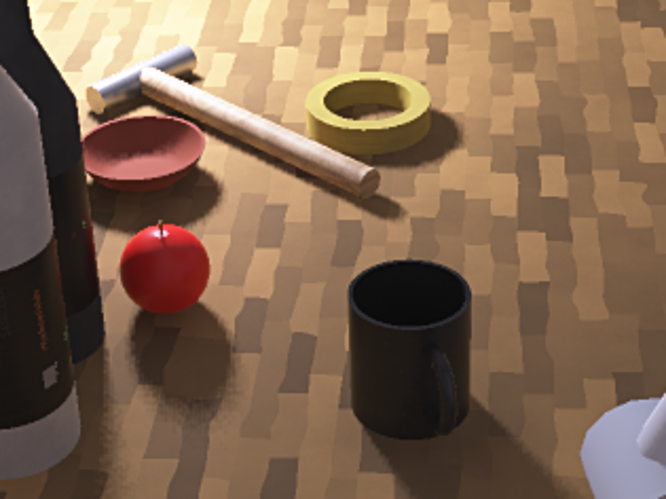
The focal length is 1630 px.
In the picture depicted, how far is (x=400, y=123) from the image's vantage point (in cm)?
135.2

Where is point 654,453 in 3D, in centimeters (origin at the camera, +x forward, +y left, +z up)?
(84.1, -16.1, -10.2)

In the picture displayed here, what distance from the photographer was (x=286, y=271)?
1216 millimetres

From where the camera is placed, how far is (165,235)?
3.773 feet

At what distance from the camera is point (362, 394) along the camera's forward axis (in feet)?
3.448

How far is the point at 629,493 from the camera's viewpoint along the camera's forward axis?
32.91 inches

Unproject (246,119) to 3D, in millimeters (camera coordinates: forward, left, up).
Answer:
(1366, 73, 109)

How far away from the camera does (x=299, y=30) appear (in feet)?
5.131

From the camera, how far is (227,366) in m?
1.120

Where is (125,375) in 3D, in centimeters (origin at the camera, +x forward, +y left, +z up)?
(111.5, 14.2, -8.6)

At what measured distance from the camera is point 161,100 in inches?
56.39

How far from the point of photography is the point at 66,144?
3.427 ft

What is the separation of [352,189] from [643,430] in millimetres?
482
